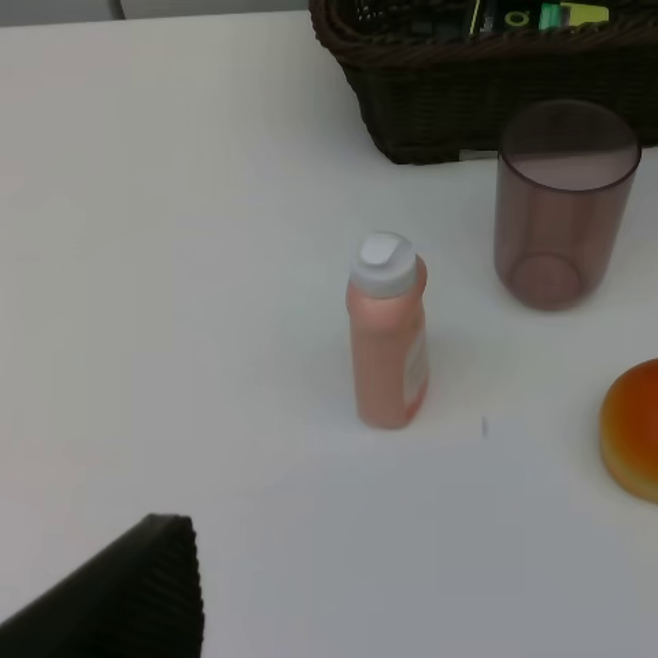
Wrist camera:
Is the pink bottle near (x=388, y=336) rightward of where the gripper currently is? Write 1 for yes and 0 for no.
0
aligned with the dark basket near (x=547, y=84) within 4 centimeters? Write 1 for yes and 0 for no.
0
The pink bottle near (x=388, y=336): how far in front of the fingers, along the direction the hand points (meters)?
About 0.221 meters, forward only.
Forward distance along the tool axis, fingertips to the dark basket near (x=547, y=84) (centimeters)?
Looks like 40.0 centimeters.
